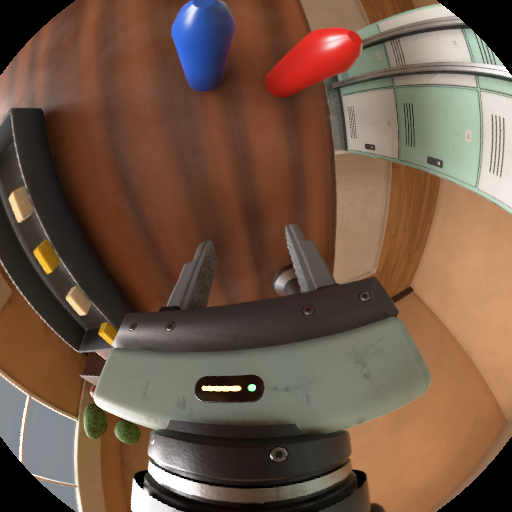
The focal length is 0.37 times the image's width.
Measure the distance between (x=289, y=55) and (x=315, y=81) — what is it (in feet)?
0.073

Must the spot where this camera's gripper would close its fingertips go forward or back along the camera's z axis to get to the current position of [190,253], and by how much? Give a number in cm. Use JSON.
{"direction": "forward", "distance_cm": 2.3}

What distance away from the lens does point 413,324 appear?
5.252 ft

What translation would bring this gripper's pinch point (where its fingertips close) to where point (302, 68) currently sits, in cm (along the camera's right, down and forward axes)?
(3.0, -8.9, -9.0)

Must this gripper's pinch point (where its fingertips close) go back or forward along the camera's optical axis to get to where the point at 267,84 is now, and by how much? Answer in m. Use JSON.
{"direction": "back", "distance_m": 0.048}

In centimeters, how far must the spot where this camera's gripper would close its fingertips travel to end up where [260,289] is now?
8.6

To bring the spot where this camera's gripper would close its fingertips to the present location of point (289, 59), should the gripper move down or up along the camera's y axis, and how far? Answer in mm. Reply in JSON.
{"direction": "up", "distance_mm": 100}

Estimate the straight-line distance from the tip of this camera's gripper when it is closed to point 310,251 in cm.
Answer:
5.9

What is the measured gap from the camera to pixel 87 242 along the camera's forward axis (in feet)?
0.442

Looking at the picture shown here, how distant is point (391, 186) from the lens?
108.7 centimetres

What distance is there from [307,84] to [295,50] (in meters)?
0.028

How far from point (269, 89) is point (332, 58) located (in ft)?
0.259

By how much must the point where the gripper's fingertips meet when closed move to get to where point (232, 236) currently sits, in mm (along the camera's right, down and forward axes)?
(-17, -8, 24)

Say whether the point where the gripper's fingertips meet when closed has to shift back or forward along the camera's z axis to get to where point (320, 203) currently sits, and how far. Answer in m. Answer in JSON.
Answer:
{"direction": "forward", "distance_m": 0.025}

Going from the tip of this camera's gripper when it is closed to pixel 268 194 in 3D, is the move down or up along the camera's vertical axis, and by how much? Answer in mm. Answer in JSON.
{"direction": "up", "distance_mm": 44}

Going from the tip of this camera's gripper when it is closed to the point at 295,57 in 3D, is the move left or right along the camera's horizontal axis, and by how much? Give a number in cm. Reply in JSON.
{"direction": "right", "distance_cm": 2.6}

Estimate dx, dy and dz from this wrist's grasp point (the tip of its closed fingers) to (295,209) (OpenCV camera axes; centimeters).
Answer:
(4.3, -3.4, 2.3)

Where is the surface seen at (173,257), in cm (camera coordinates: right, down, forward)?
(-8.1, 0.1, 17.3)

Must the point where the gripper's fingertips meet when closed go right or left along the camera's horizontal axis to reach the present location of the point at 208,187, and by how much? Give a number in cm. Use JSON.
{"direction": "left", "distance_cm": 3.4}

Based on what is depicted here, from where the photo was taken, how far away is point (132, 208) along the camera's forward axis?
0.138m
